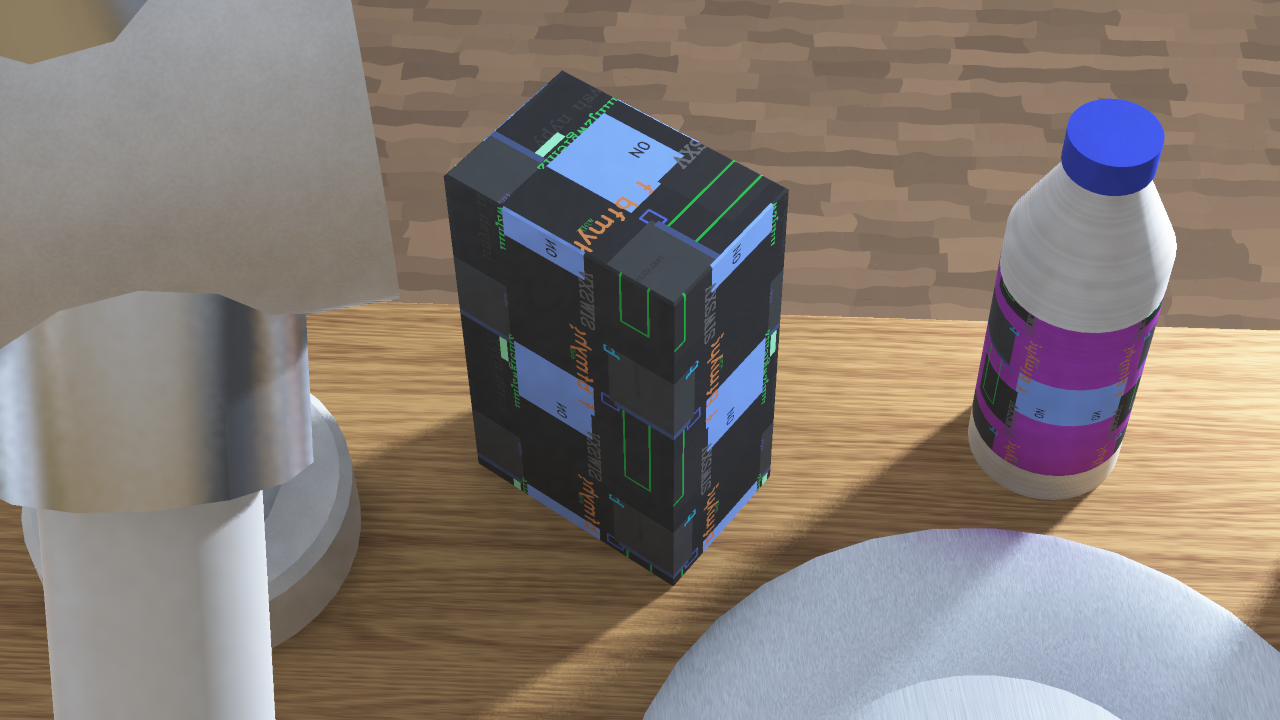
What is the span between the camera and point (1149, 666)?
2.281ft

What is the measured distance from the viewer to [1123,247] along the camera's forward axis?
25.85 inches

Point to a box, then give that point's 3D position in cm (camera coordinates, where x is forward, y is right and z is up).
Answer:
(619, 320), at (63.4, -0.6, 1.2)

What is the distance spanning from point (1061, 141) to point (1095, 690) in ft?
4.577

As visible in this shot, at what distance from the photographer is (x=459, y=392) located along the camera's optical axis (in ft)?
2.575

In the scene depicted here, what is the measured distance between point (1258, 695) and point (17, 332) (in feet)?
1.487

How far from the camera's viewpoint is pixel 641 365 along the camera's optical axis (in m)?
0.643

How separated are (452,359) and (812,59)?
4.484 feet

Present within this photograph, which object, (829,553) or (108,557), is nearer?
(108,557)

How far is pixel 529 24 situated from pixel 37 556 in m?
1.502

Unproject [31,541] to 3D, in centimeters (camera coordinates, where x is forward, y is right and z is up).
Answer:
(70.4, -20.7, -6.2)

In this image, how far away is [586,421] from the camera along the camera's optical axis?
0.690 m

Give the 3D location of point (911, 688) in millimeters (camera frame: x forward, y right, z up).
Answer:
(698, 92, -111)

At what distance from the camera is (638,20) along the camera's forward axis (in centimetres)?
214.3

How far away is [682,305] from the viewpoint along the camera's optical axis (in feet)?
2.015

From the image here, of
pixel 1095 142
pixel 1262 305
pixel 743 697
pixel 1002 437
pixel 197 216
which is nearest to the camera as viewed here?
pixel 197 216

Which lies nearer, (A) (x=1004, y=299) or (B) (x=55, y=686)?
(B) (x=55, y=686)

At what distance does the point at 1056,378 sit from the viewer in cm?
69.7
